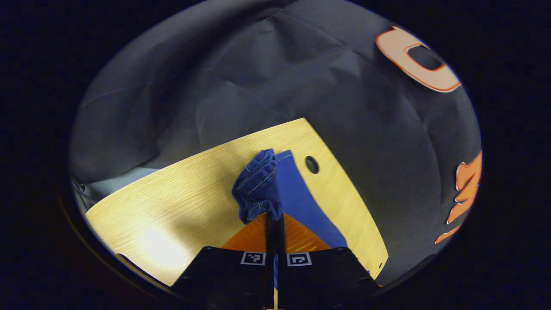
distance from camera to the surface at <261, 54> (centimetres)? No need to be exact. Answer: 32
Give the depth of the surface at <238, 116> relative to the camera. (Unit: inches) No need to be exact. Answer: 19
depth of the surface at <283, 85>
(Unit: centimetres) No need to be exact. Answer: 39
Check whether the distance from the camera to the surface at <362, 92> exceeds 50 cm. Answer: nope
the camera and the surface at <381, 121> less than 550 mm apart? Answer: yep
